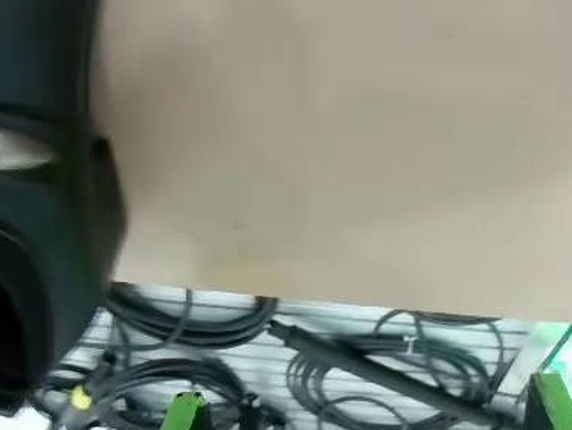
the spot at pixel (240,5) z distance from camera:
0.177 metres
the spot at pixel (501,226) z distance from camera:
0.228 metres
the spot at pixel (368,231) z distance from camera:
0.242 metres
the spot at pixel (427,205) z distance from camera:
0.226 metres
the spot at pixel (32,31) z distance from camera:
0.150 metres
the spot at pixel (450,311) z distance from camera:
0.272 metres
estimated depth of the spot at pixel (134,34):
0.189 metres
